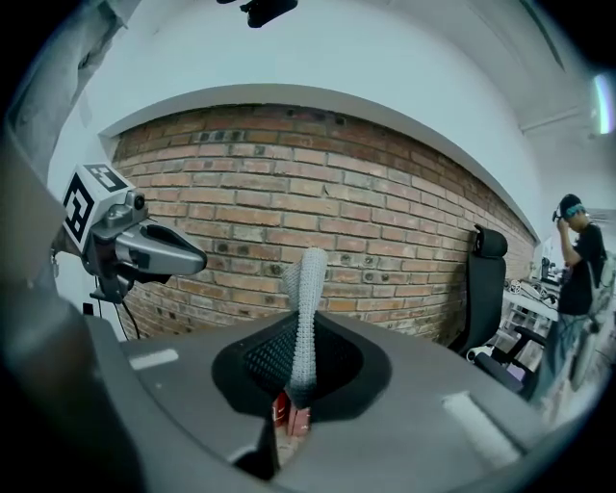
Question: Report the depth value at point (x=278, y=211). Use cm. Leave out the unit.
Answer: 48.7

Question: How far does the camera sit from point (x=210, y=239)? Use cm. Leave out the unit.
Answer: 47.1

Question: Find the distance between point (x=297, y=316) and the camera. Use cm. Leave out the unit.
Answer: 9.5

